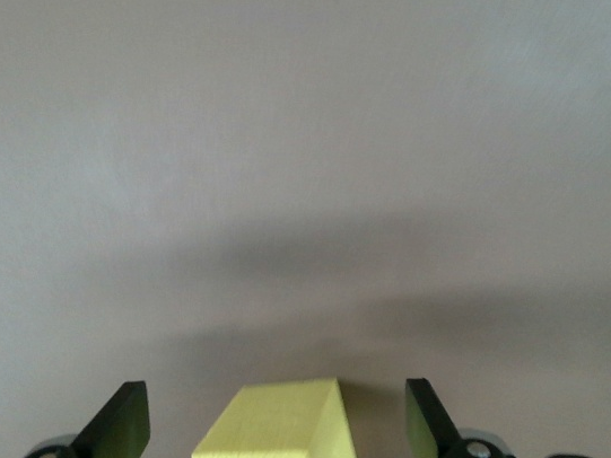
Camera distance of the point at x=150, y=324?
Around 274mm.

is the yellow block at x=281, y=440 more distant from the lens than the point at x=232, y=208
No.

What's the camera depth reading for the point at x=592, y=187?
Around 193mm.

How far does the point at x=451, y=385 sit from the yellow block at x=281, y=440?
Around 96mm.

